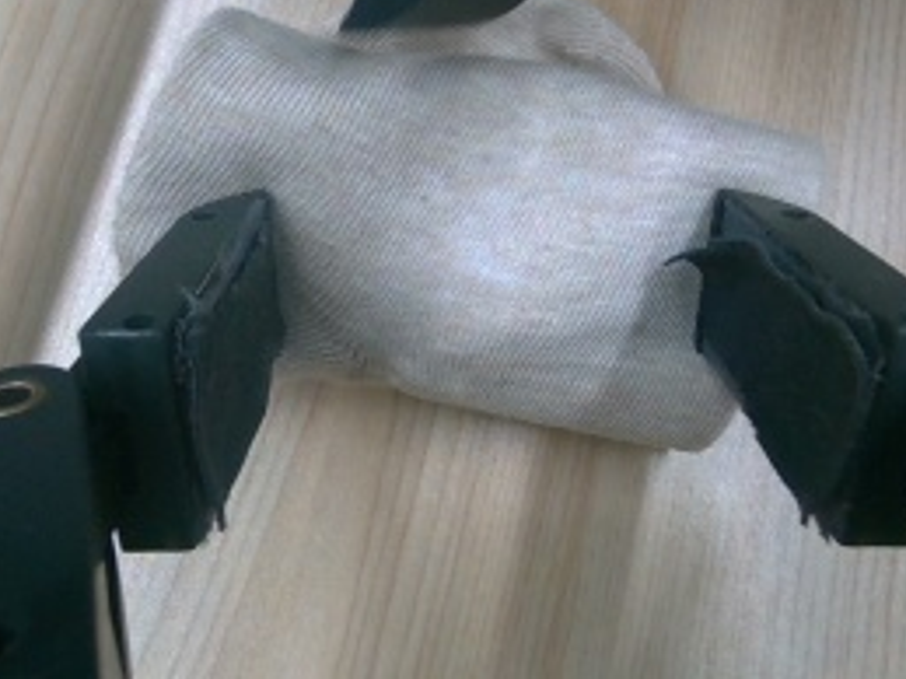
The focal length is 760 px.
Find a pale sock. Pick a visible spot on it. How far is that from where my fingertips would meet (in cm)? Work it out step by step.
Where the fingertips would meet: at (471, 226), depth ≈ 10.8 cm
Pale sock: at (466, 267), depth ≈ 9.8 cm
Forward = object depth - fingertip depth = 9.8 - 10.8 = -1.0 cm
Right of the fingertips ≈ -0.1 cm
Down from the fingertips ≈ 0.6 cm
Total distance = √(forward² + right² + down²) = √((-1.0)² + (-0.1)² + 0.6²) = 1.2 cm
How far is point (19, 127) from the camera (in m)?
0.14
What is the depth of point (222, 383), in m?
0.07
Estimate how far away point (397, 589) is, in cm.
11.6
